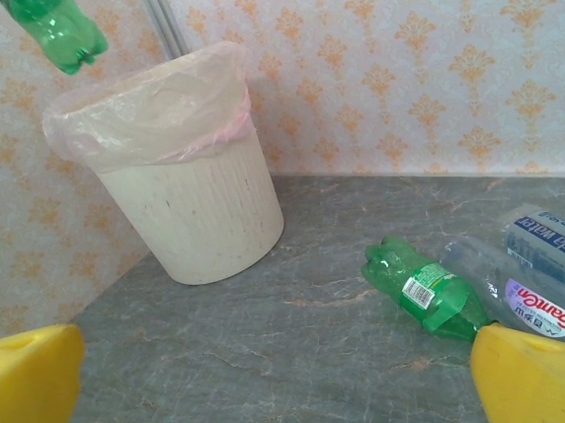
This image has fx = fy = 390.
range to the point at <440, 218> (inches): 21
measured distance the cream bin at pixel <191, 198> to the green plastic bottle at pixel <46, 22> (inches): 10
the cream bin at pixel <191, 198> vs the green plastic bottle at pixel <46, 22> depth delta (inches): 5
